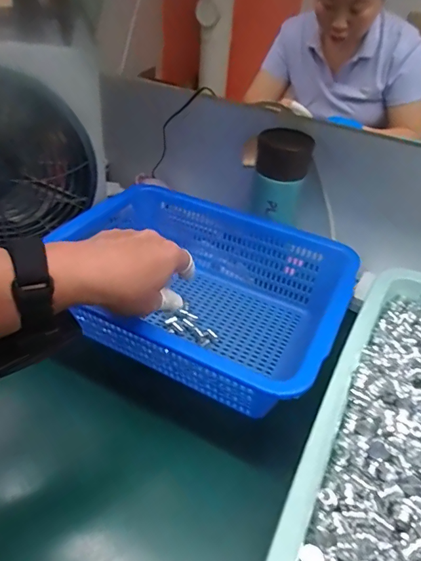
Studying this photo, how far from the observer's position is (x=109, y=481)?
536mm

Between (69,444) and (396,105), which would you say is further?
(396,105)

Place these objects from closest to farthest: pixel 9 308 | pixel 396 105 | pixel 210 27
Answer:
pixel 9 308 < pixel 396 105 < pixel 210 27

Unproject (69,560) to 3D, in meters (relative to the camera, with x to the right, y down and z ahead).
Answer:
(-0.167, 0.333, 0.512)

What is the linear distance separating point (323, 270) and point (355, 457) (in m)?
0.278

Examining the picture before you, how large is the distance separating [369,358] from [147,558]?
0.377 meters

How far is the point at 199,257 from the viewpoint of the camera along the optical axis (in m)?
0.651

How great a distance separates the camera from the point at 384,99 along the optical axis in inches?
43.57

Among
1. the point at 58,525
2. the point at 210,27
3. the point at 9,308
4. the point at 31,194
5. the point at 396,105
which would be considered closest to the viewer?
the point at 9,308

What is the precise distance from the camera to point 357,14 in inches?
36.54

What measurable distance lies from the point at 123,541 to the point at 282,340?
1.041 ft

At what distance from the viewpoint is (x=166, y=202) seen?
0.629m

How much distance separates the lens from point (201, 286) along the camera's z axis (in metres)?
0.629

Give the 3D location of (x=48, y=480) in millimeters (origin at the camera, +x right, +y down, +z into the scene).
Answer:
(-193, 238, 509)

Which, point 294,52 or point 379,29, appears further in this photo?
point 294,52

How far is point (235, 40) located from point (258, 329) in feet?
6.343

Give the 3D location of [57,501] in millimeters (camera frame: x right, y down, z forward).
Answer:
(-184, 265, 514)

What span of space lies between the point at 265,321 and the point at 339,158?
243 millimetres

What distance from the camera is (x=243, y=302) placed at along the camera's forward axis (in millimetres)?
608

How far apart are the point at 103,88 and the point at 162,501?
586 millimetres

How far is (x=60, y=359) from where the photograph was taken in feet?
1.569

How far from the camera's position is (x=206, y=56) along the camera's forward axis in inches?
89.02

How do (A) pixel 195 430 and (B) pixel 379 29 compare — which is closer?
(A) pixel 195 430
